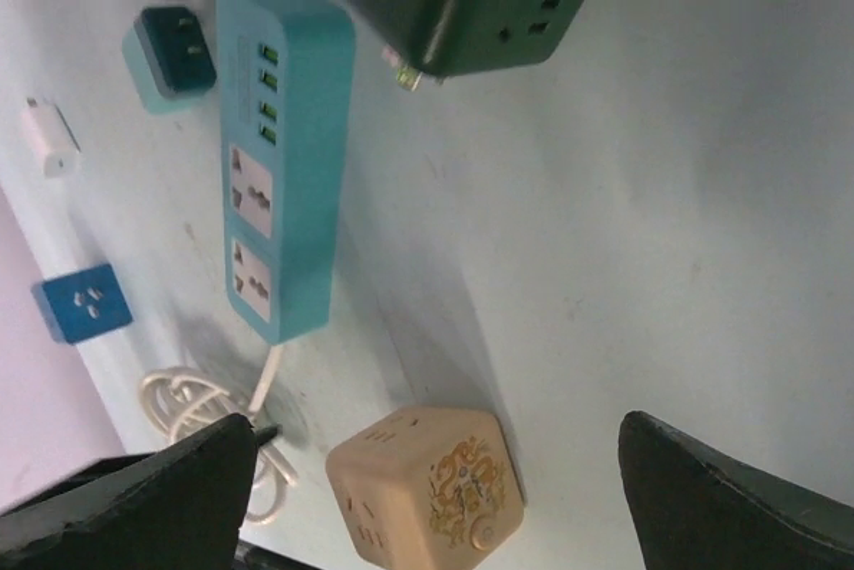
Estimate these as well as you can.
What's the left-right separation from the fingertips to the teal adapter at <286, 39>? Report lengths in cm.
Looks like 5.3 cm to the left.
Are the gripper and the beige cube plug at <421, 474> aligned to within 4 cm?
No.
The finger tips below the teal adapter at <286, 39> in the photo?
Yes.
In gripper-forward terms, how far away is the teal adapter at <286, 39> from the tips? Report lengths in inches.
Around 5.6 in forward.
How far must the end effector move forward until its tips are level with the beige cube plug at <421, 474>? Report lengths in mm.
I'd say 27 mm.
